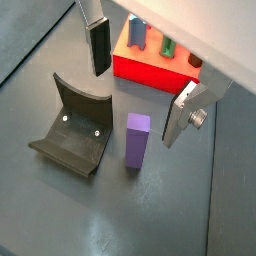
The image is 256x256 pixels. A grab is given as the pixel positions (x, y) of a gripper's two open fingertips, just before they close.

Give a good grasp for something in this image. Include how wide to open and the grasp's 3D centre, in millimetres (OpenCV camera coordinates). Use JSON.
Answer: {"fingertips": [[117, 153], [153, 123]], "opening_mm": 73, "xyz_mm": [18, 11, 247]}

